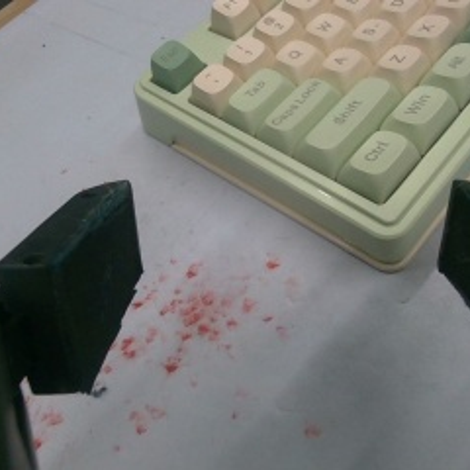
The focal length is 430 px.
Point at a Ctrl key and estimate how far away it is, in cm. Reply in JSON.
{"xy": [177, 63], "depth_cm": 17.7}
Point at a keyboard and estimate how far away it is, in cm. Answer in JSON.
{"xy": [345, 102], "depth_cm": 14.9}
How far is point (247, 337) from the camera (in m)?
0.14
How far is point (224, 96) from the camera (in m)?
0.17
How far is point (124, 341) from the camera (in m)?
0.16
